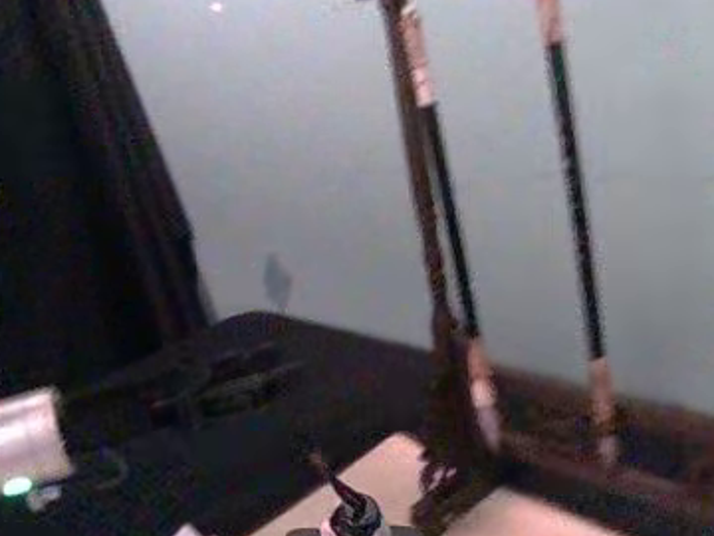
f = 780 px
Query: the surface at (127, 114) further than 80 cm from cam
(Y/N)
Result: Y
Query: What is the Euclidean distance between the surface at (316, 34) and the surface at (514, 330)? In centimeters, please.
Result: It comes to 33 cm.
Query: How far is the surface at (48, 100) beyond the surface at (514, 330) as seen from the camera? In centimeters, please.
Result: I'd say 33 cm.
